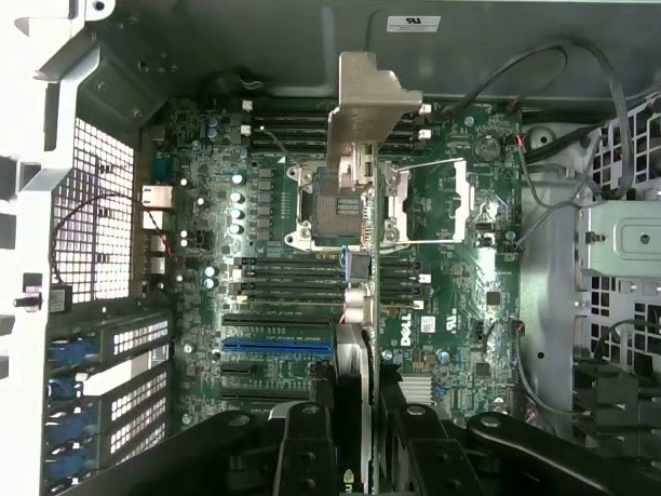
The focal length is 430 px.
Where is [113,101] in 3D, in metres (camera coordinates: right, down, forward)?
(-0.136, -0.092, 0.267)

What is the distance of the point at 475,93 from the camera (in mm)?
301

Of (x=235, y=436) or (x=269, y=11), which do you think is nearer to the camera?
(x=235, y=436)

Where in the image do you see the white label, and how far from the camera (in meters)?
(410,22), 0.246 meters

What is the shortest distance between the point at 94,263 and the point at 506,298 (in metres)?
0.304

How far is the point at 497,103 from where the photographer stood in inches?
13.84

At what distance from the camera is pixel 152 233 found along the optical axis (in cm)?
34.0

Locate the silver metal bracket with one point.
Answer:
[372, 107]

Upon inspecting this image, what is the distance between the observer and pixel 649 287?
0.939 feet

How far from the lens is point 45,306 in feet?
0.678

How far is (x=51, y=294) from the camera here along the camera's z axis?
8.26 inches

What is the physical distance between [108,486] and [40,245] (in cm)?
17.2

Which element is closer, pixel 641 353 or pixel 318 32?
pixel 318 32

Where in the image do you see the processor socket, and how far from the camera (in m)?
(344, 200), 0.351 m

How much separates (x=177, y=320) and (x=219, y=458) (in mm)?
282

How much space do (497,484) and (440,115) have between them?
293 millimetres

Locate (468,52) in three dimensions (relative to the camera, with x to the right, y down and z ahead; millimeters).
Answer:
(89, -127, 276)

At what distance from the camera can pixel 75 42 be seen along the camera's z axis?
0.217 meters

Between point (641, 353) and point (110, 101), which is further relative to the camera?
point (641, 353)

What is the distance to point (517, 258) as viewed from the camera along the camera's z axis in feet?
1.135
